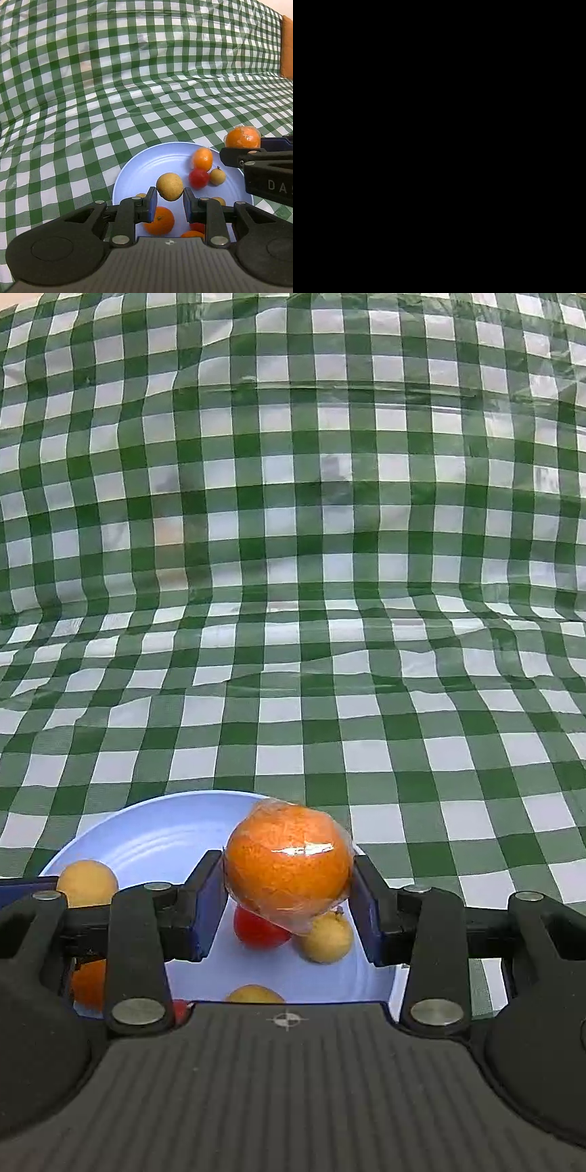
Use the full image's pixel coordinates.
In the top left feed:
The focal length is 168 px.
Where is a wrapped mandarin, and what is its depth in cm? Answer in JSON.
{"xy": [202, 159], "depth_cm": 26.0}
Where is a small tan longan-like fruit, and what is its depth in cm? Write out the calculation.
Location: (169, 186)
Endpoints: (165, 173), (175, 200)
Size in pixels = √((175 - 165)² + (200 - 173)²) = 29 px
Actual size ≈ 2.7 cm
Distance = focal length · actual size / size in pixels = 168 · 2.7 / 29 = 15.6 cm
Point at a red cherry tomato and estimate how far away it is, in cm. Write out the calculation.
Location: (198, 178)
Endpoints: (189, 174), (207, 184)
Size in pixels = √((207 - 189)² + (184 - 174)²) = 21 px
Actual size ≈ 3.2 cm
Distance = focal length · actual size / size in pixels = 168 · 3.2 / 21 = 25.6 cm
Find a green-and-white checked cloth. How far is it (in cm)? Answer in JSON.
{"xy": [108, 101], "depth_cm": 40.9}
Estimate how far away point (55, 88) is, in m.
0.378
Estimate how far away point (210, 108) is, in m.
0.421
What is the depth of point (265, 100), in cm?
51.9
